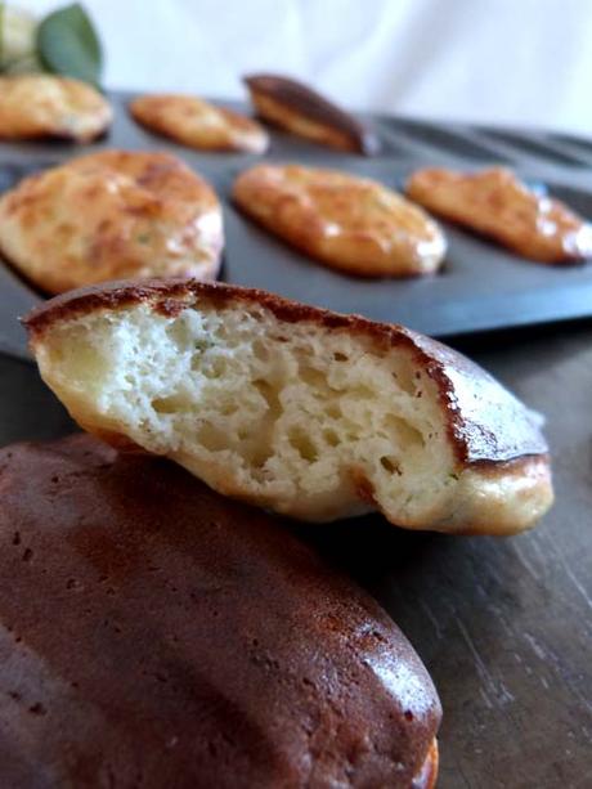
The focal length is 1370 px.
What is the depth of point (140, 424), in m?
0.19
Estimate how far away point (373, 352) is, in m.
0.19
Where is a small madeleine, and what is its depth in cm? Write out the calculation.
Pixel: (341, 219)
Edges: (236, 180), (442, 255)
Apparent size = √((442 − 236)² + (255 − 180)²) = 219 px
Physical size ≈ 4.7 cm
Depth = focal length × physical size / apparent size = 1370 × 4.7 / 219 = 29.4 cm
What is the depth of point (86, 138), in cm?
32.9
